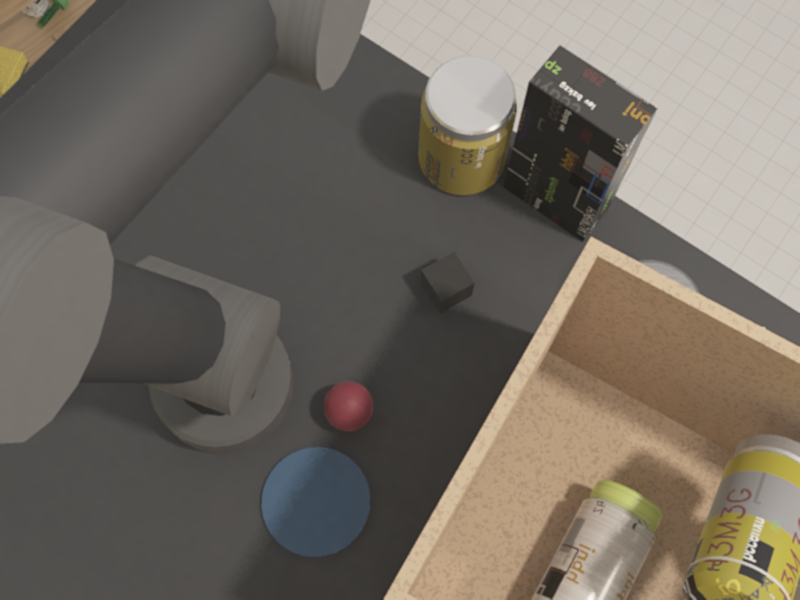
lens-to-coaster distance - 80.9 cm.
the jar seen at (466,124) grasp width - 7.4 cm.
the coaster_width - 8.5 cm.
